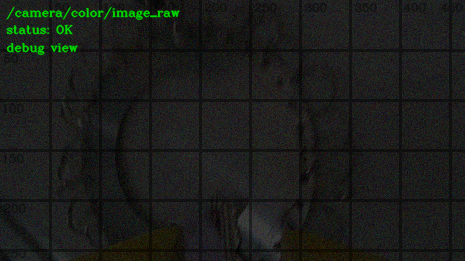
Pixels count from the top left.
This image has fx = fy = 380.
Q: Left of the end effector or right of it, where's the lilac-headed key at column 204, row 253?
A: left
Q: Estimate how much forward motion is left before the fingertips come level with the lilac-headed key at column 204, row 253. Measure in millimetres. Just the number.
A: 66
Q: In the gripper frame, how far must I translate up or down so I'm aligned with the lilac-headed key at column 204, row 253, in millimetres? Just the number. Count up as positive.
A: -75
